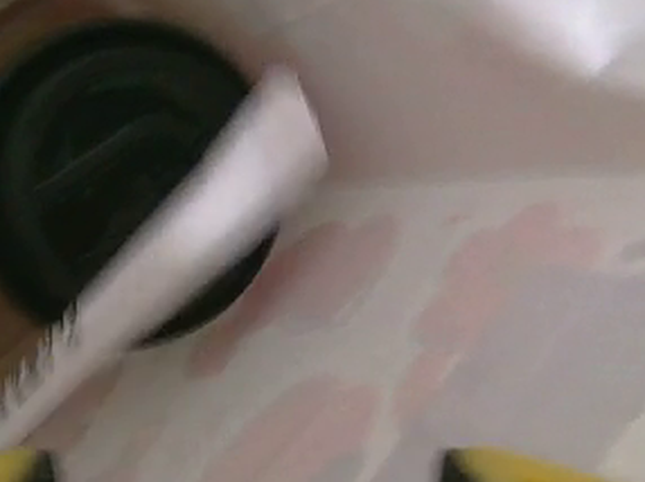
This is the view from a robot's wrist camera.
How far away does the takeout coffee located at <80, 156> sit from the point where this was shot? (Unit: millimeters) Roughly is fine. Use a full sentence. Answer: The distance between the lens and the takeout coffee located at <80, 156> is 221 millimeters.
Pick the nearer of the spot at pixel <289, 296> and the spot at pixel <425, 341>. Use a full sentence. Answer: Of the spot at pixel <425, 341> and the spot at pixel <289, 296>, the one nearer the lens is the spot at pixel <425, 341>.
I'd like the distance from the camera to the spot at pixel <181, 422>. (Unit: millimeters) Roughly is fine. Use a full sentence. Answer: The image puts the spot at pixel <181, 422> at a depth of 227 millimeters.
Depth to the spot at pixel <298, 221>, please. (Unit: millimeters) Roughly is fine. Use a full sentence. Answer: The distance between the lens and the spot at pixel <298, 221> is 266 millimeters.
Estimate the distance between the camera and the spot at pixel <64, 156>. (Unit: millimeters) Roughly is fine. Use a full sentence. Answer: In camera coordinates, the spot at pixel <64, 156> has a depth of 218 millimeters.
I'd like the distance from the camera to the spot at pixel <370, 433>. (Unit: millimeters) Roughly is fine. Use a full sentence. Answer: Along the camera's viewing axis, the spot at pixel <370, 433> is 168 millimeters out.
Tell me if the spot at pixel <639, 298> is beyond 400 millimeters from the camera. Reply YES or NO. Answer: NO
